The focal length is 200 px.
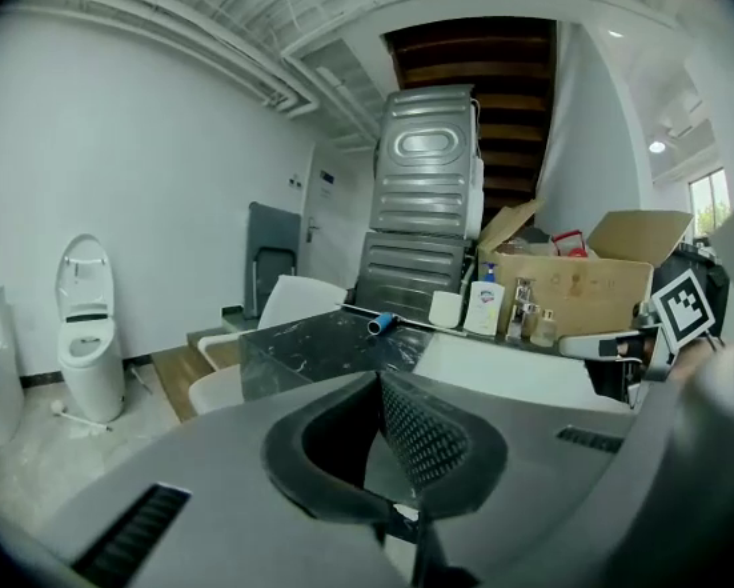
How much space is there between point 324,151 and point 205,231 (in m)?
1.974

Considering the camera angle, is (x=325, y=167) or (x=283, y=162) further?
(x=325, y=167)

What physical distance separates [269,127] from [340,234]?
1874mm

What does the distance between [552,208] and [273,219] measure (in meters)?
2.925

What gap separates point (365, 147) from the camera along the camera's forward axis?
8.638ft

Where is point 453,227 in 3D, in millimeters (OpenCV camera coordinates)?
(396, -302, 838)

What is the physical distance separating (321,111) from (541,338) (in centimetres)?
304.1

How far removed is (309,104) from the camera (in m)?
1.580

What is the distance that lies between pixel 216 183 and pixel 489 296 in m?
2.165

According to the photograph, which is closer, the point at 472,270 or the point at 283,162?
the point at 472,270

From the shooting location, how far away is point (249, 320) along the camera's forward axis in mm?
1829

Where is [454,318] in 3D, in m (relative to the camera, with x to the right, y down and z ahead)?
(0.256, 0.073, 0.556)

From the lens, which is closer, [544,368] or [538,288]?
[544,368]

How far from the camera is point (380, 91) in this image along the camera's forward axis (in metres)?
1.430

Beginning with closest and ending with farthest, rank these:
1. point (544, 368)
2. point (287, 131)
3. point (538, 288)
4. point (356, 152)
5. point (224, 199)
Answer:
point (544, 368)
point (538, 288)
point (224, 199)
point (287, 131)
point (356, 152)

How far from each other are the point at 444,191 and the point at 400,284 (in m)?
0.500

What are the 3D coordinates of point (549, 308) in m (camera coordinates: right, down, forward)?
(0.552, 0.056, 0.481)

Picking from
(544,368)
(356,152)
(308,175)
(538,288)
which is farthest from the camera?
(356,152)

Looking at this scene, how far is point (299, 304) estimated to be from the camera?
938mm

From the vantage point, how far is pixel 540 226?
183.1 centimetres

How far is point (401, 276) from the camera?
38.38 inches

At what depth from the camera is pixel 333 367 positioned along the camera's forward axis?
0.302m

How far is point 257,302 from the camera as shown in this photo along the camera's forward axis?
1913 millimetres
